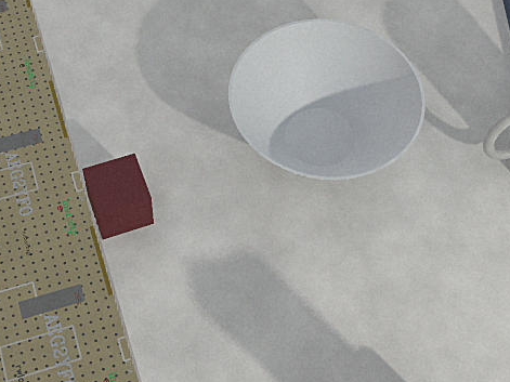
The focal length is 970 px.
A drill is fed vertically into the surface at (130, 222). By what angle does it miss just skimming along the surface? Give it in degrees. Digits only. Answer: 0
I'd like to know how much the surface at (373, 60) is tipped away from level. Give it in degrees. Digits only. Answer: 54
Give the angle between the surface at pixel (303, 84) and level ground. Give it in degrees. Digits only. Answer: 50
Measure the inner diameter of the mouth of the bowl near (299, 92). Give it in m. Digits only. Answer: 0.171
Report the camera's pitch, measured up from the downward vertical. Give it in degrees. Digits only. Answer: 30
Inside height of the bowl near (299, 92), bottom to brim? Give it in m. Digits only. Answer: 0.069
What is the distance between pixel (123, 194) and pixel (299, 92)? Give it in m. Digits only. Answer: 0.208
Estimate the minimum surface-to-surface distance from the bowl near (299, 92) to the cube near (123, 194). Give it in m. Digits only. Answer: 0.091
